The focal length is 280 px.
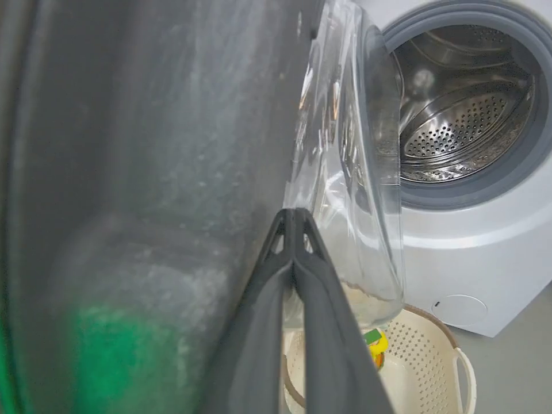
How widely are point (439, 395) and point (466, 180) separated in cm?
38.7

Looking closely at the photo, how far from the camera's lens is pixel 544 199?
16.77 inches

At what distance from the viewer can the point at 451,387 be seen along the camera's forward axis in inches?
17.42

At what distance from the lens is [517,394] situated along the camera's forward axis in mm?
543

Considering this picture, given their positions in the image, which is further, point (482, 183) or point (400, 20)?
point (482, 183)

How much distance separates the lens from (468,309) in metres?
0.590

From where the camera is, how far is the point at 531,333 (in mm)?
656

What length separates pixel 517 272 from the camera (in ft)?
1.639

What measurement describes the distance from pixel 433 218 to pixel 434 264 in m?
0.107

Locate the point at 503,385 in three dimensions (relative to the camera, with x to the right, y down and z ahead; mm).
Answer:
(495, 392, 558)

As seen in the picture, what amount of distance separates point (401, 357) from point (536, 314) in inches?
18.49

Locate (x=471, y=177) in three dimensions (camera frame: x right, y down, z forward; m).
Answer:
(0.361, -0.055, 0.487)

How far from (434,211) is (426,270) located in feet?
0.455

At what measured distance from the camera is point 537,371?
580 millimetres

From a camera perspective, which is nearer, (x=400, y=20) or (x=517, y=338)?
(x=400, y=20)

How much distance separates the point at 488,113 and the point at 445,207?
336 mm

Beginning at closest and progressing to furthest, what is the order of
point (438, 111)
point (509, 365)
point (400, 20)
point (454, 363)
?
point (400, 20) → point (454, 363) → point (509, 365) → point (438, 111)

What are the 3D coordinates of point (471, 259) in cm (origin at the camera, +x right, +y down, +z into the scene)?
(38.3, 10.4, 52.0)

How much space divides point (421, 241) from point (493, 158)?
0.202 metres

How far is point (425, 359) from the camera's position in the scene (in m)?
0.531

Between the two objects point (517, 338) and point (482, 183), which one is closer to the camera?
point (482, 183)

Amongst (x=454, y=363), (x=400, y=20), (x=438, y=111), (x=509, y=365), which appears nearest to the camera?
(x=400, y=20)

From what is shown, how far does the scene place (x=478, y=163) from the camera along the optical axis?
492 mm
